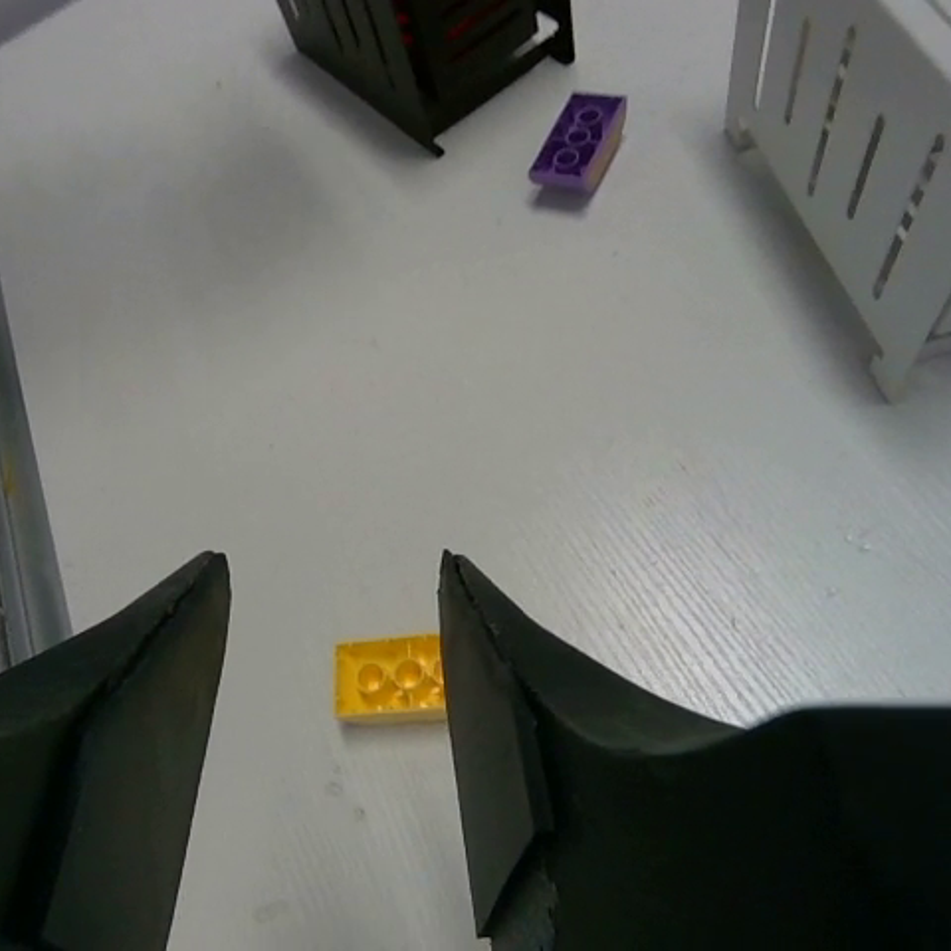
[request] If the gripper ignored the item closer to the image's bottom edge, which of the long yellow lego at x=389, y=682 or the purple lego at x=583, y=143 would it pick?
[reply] The purple lego
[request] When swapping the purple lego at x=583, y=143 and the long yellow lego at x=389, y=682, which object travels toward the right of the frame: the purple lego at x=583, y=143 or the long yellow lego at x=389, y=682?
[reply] The long yellow lego
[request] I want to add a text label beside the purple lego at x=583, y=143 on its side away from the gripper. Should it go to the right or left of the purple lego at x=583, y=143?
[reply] Right
